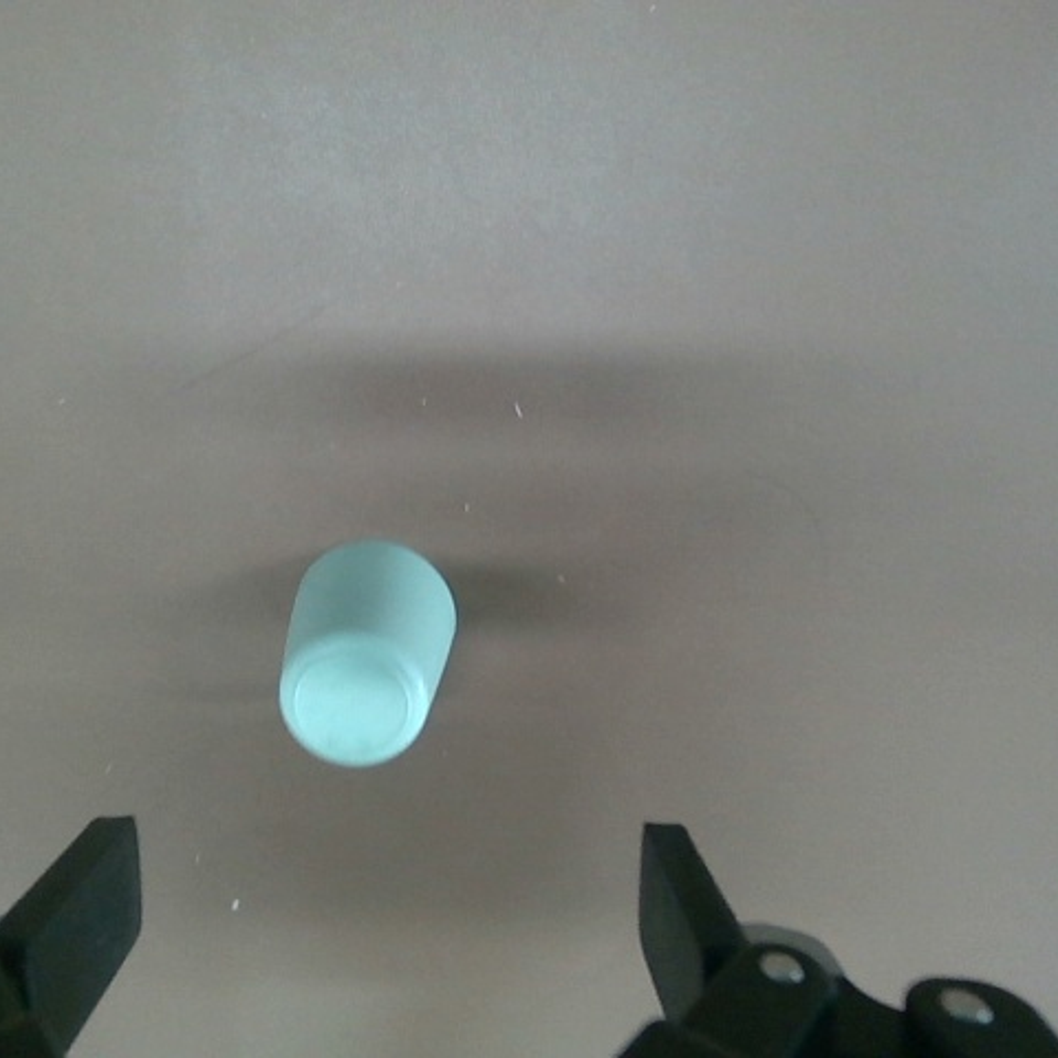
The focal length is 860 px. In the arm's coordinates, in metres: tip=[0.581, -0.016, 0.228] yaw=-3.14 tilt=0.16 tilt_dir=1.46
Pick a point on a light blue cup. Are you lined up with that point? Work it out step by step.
Light blue cup: at (373, 607)
Where the gripper would land: (434, 526)
Offset right in the image ~ -0.021 m
Offset up in the image ~ -0.016 m
Image right, in the arm's axes = (cos(yaw), sin(yaw)) = (cos(-3.14), sin(-3.14)) = (-1.000, -0.002)
Image up, in the arm's axes = (-sin(yaw), cos(yaw)) = (0.002, -1.000)
Move = offset right * image right + offset up * image up = -0.021 * (-1.000, -0.002) + (-0.016) * (0.002, -1.000) = (0.021, 0.016) m
Goal = tip + move = (0.581, -0.016) + (0.021, 0.016) = (0.602, 0.000) m
Length of the move = sqrt(0.021**2 + 0.016**2) = 0.026 m
Lined up (within 0.02 m)? 0.026 >= 0.02, so no
